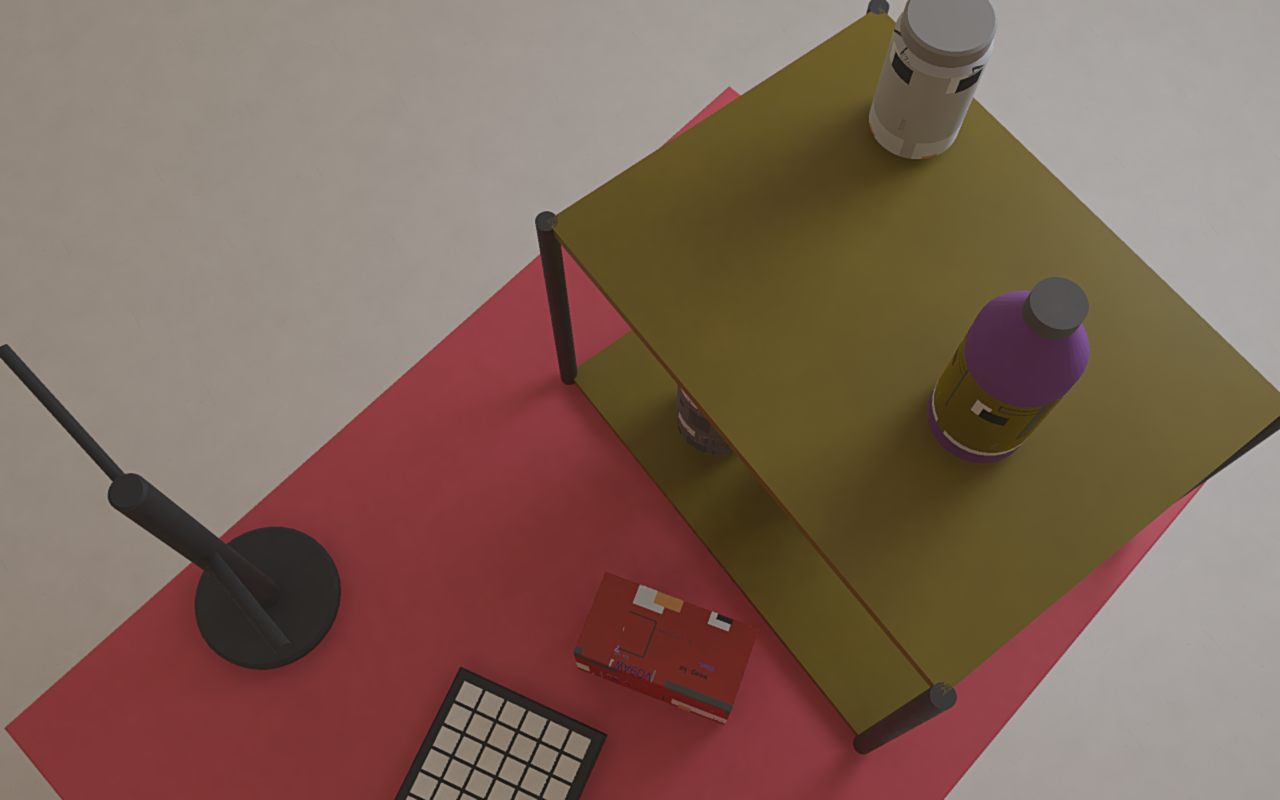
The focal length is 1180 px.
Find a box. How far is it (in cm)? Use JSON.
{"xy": [665, 648], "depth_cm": 89.2}
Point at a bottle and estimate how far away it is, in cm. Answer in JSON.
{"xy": [1010, 370], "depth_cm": 63.3}
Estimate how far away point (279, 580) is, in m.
0.976
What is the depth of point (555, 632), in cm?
97.3
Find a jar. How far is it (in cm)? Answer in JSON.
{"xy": [931, 74], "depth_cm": 73.5}
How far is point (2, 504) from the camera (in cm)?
199.9
